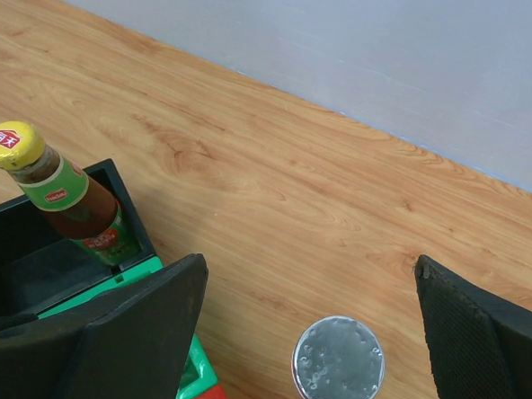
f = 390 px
How far must the jaws travel forward to reach the level of the sauce bottle near (77, 204)? I need it in cm. Answer: 11.8 cm.
Please report the left/right offset of the sauce bottle near (77, 204) from the gripper. I need it in cm. Answer: Roughly 18.6 cm to the left.
